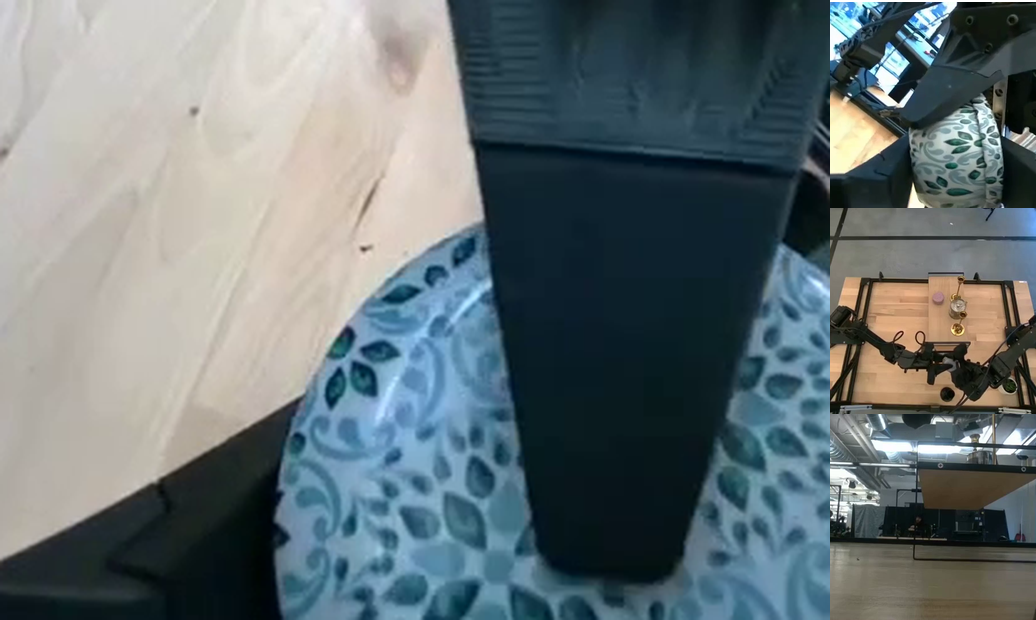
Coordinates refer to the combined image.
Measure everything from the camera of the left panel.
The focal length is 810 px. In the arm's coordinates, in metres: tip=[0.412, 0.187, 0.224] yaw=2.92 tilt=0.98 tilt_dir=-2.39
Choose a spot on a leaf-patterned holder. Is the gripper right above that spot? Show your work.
Leaf-patterned holder: at (401, 462)
Spot straight below the gripper: (115, 538)
Error right in the image ~ -0.039 m, ignoring height (the point only appears right of the landing spot because of the viewpoint)
Error up in the image ~ -0.012 m, ignoring height (the point only appears above the landing spot because of the viewpoint)
Image right, in the arm's axes = (cos(yaw), sin(yaw)) = (cos(2.92), sin(2.92)) = (-0.976, 0.220)
Image up, in the arm's axes = (-sin(yaw), cos(yaw)) = (-0.220, -0.976)
Move = error right * image right + error up * image up = -0.039 * (-0.976, 0.220) + (-0.012) * (-0.220, -0.976) = (0.041, 0.003) m
Target = tip + move = (0.412, 0.187) + (0.041, 0.003) = (0.453, 0.190) m
Distance to move = sqrt(0.041**2 + 0.003**2) = 0.041 m
Lined up (within 0.02 m)? 0.041 >= 0.02, so no
